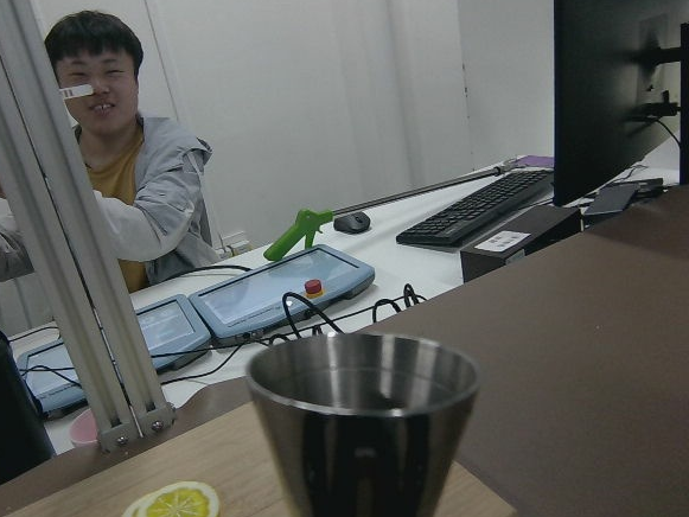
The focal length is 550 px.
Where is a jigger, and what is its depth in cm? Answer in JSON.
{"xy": [363, 413], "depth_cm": 14.7}
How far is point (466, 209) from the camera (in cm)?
117.8
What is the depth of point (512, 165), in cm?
144.7
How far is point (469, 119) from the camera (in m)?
2.190
